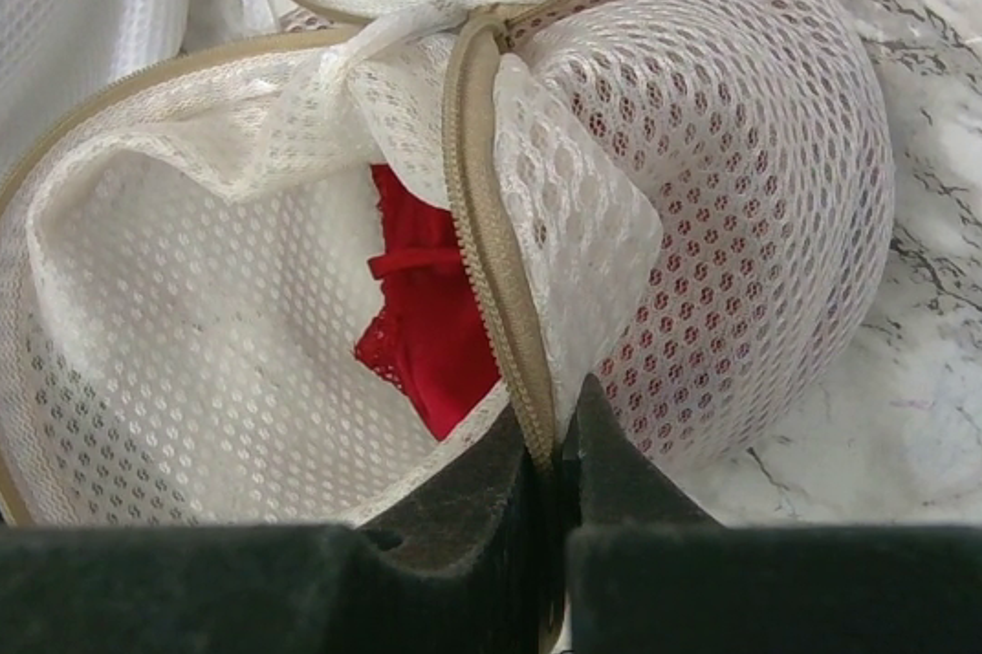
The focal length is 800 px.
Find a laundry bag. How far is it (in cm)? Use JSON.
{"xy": [545, 167], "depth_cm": 12.2}
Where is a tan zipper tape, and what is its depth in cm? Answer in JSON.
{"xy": [147, 79], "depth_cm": 17.4}
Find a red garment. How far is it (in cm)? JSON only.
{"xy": [422, 347], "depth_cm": 20.1}
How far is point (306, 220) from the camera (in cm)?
20.5
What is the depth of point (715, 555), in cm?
3.3
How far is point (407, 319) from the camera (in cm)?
20.2
